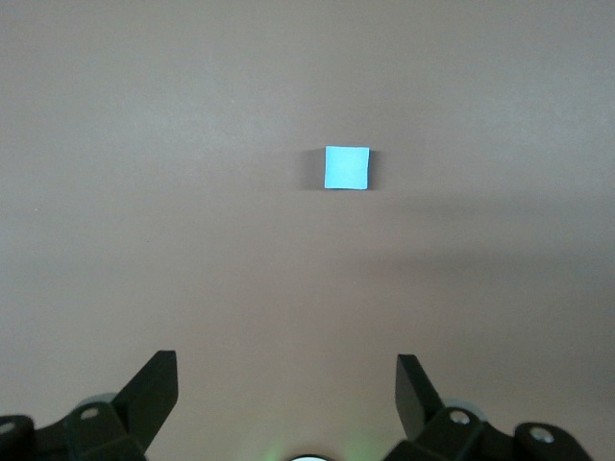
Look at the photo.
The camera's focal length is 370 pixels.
distance camera pixel [300, 409]
=> approx. 0.665 metres
What distance is pixel [347, 202] from the camera at?
=> approx. 0.593 metres
How far apart are pixel [233, 160] and pixel [439, 121] in real space, point to point?
=> approx. 0.325 metres
What's the depth of pixel [499, 380] in this frame?
=> approx. 0.635 metres
Based on this photo, what's the distance between pixel [300, 409] and pixel [499, 380]?
=> approx. 0.349 metres
Please compute the straight-line distance between pixel [477, 201] and pixel [120, 196].
=> approx. 0.575 metres
